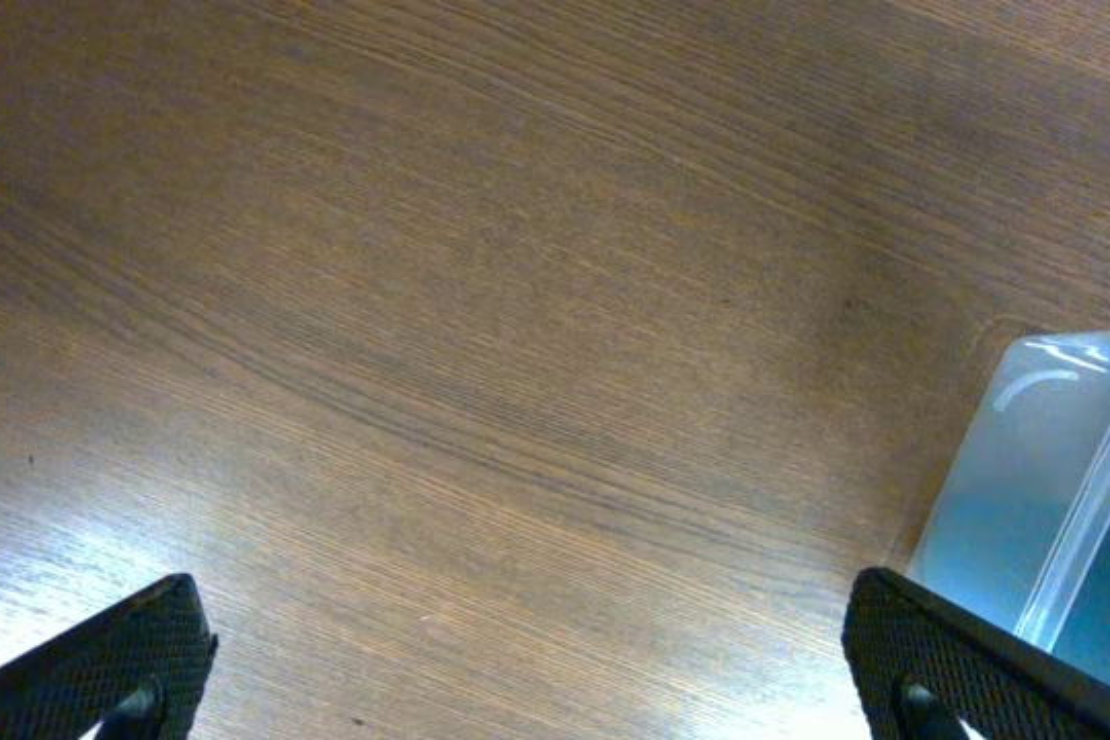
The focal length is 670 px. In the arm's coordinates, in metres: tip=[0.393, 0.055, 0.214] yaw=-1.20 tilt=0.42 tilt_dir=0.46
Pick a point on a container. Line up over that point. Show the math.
Container: pixel (1055, 541)
Spot straight below the gripper: (549, 424)
Error right in the picture ≈ 0.163 m
Error up in the picture ≈ -0.024 m
Picture right, in the arm's axes = (cos(yaw), sin(yaw)) = (cos(-1.20), sin(-1.20)) = (0.362, -0.932)
Picture up, in the arm's axes = (-sin(yaw), cos(yaw)) = (0.932, 0.362)
Move = error right · picture right + error up · picture up = 0.163 · (0.362, -0.932) + (-0.024) · (0.932, 0.362) = (0.037, -0.161) m
Goal = tip + move = (0.393, 0.055) + (0.037, -0.161) = (0.430, -0.106) m
Length of the move = √(0.037² + (-0.161)²) = 0.165 m
Lined up already (within 0.02 m)? 0.165 ≥ 0.02, so no
